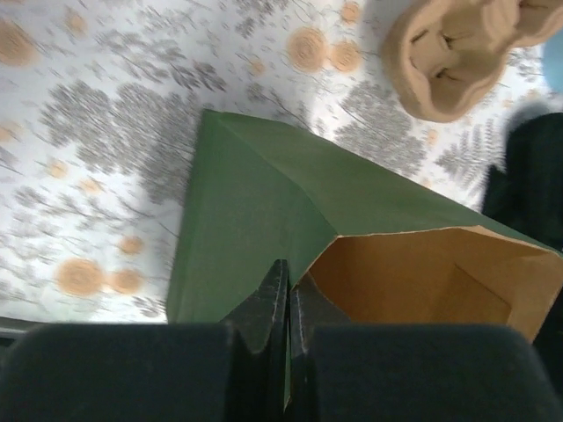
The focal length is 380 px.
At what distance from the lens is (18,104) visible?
0.304 meters

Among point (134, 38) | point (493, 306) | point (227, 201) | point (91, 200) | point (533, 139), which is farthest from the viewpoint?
point (533, 139)

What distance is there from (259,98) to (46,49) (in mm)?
173

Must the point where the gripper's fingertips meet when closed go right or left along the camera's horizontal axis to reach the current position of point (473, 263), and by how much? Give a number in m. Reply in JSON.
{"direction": "right", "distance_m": 0.093}

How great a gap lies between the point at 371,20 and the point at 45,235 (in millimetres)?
364

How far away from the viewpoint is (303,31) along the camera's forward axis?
1.148ft

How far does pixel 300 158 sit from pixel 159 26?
7.84 inches

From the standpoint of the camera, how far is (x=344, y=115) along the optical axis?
391 millimetres

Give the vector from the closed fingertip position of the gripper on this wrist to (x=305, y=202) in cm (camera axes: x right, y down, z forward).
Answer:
(0.5, -2.3, -1.1)

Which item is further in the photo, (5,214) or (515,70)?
(515,70)

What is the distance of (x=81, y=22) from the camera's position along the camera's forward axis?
298 mm

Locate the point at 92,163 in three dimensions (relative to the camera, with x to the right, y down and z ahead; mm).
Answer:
(-164, -42, 334)

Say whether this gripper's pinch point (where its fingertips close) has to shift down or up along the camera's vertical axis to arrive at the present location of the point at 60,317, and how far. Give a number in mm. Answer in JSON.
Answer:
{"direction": "down", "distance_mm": 83}

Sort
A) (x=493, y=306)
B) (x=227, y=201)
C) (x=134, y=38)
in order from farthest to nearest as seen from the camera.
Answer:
(x=134, y=38)
(x=227, y=201)
(x=493, y=306)

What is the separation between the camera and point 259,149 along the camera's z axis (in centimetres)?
20.6

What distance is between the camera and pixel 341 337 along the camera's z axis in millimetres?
33

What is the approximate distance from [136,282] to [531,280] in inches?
13.42

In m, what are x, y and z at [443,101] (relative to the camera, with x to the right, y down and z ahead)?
(0.154, -0.104, 0.352)

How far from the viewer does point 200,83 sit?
33.9 cm

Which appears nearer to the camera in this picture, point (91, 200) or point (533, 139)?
point (91, 200)

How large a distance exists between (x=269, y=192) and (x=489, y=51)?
11.82 inches

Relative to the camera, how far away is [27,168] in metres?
0.320

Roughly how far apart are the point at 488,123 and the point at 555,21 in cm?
12.8

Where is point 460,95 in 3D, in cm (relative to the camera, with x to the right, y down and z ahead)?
(16.8, -10.8, 34.6)

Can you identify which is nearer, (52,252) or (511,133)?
(52,252)

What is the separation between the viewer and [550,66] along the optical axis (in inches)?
17.30

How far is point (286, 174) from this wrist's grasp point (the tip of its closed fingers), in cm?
3.9
